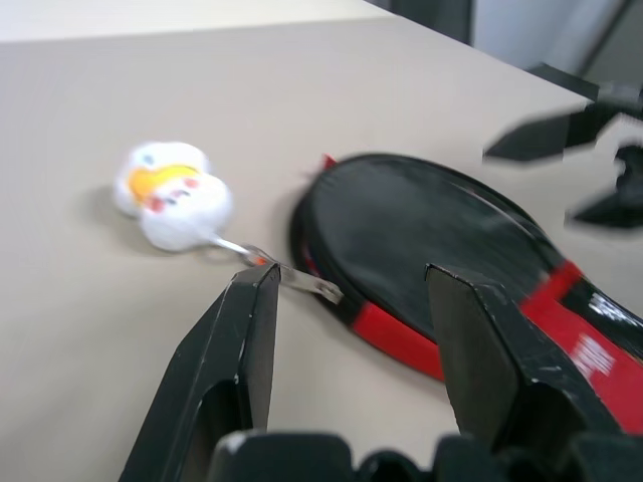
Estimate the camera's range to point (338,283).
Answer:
about 205 mm
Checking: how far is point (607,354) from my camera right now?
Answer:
about 199 mm
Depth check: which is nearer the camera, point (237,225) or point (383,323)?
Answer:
point (383,323)
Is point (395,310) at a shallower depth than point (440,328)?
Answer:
no
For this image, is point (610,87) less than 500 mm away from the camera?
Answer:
yes
